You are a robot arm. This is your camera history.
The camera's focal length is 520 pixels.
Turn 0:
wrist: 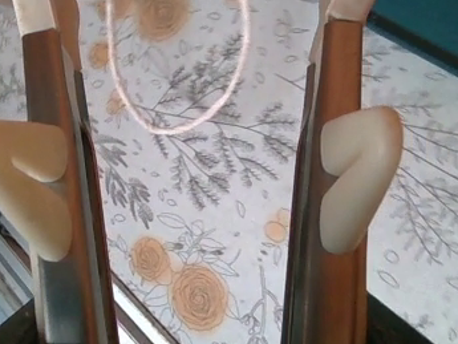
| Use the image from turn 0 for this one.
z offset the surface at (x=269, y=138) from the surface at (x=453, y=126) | 1.6 inches |
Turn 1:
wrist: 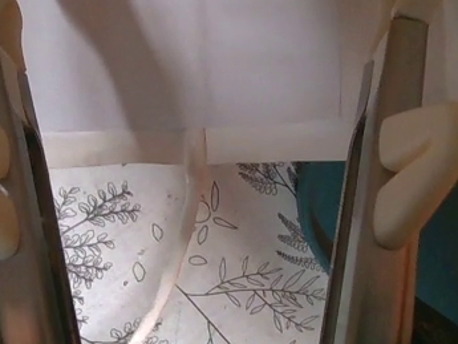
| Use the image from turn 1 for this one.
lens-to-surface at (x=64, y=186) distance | 6.5 inches |
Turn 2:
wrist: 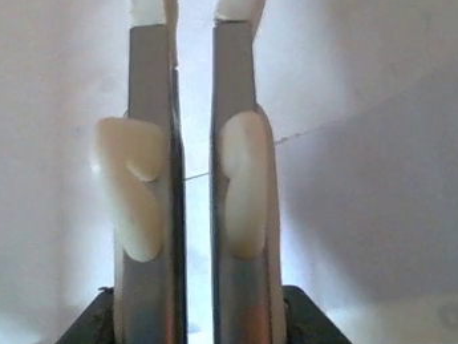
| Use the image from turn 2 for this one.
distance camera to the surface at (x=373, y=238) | 6.4 inches |
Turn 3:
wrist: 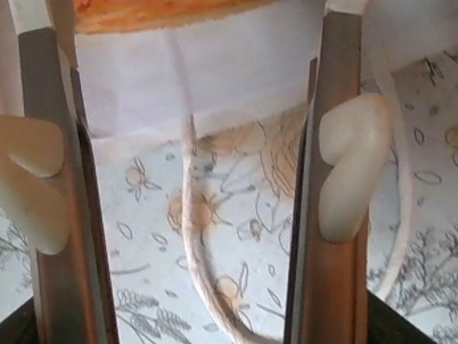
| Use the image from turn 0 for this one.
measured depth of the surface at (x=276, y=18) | 11.4 inches |
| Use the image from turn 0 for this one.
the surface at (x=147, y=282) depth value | 13.0 inches |
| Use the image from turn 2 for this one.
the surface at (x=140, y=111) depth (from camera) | 3.6 inches |
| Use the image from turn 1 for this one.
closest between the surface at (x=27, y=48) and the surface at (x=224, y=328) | the surface at (x=27, y=48) |
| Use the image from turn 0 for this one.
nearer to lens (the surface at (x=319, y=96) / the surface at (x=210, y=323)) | the surface at (x=319, y=96) |
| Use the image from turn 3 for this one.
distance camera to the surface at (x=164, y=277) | 8.5 inches |
